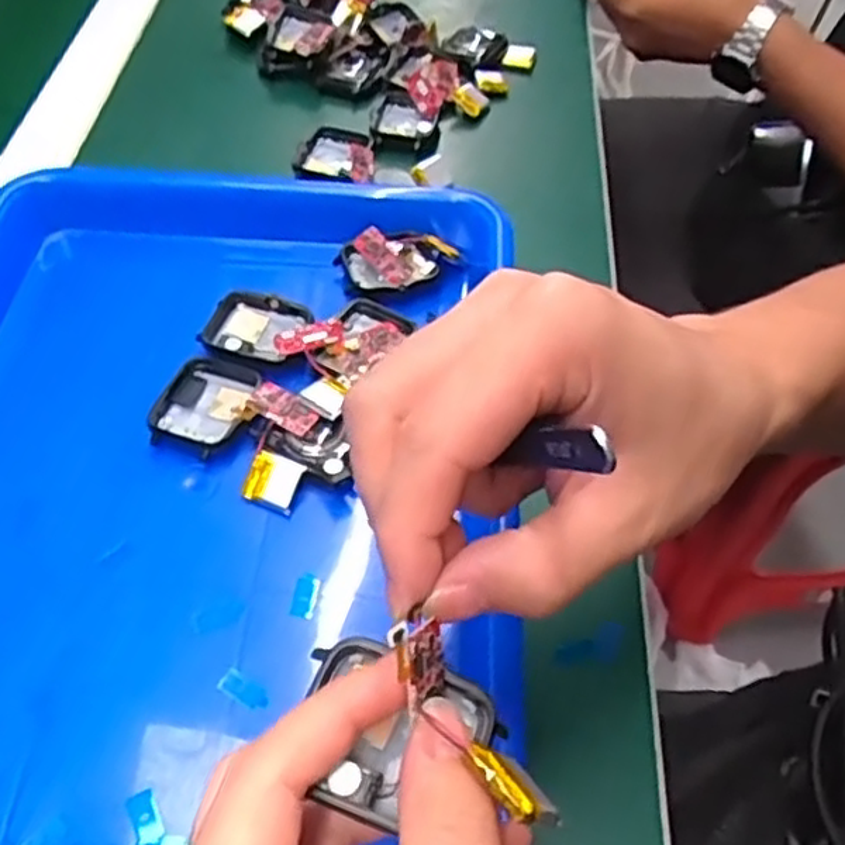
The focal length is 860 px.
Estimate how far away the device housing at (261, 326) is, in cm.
38.3
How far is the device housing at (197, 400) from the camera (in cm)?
35.7
